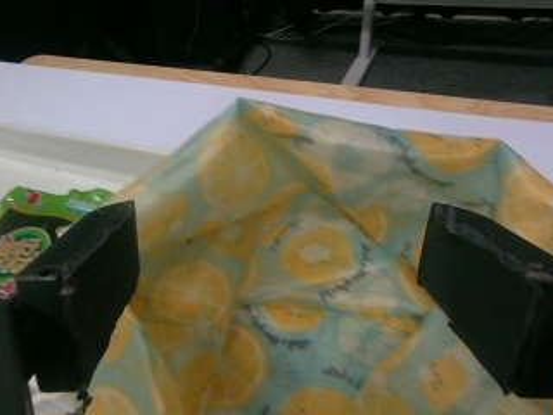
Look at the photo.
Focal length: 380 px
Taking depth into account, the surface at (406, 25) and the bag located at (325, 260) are 2077 millimetres apart.
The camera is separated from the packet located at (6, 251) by 266 millimetres.
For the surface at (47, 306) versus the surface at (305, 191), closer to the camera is the surface at (47, 306).
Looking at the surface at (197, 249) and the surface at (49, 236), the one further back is the surface at (49, 236).
